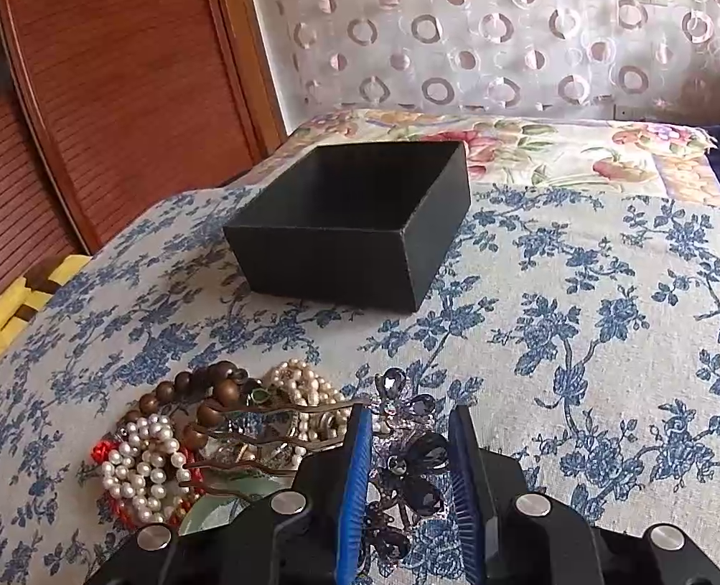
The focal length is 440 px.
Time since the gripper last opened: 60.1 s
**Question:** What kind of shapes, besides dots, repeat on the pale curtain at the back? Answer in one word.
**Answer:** Rings

**Question:** the blue-flowered cloth @ (662, 344) further from lens than the point at (456, 75)
**Answer:** No

**Question:** distance from camera to the spot @ (262, 437) (centimetres)? Round it. Say it as you would aloud.
**Answer:** Twenty centimetres

**Question:** Depth check: which is nearer the camera, the point at (266, 547) or the point at (394, 63)?
**Answer:** The point at (266, 547)

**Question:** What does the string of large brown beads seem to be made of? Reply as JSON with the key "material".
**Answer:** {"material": "wood"}

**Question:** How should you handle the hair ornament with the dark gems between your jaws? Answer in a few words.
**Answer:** Grip gently, avoid bending it

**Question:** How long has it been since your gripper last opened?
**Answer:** It has been 60.1 s since my gripper last opened.

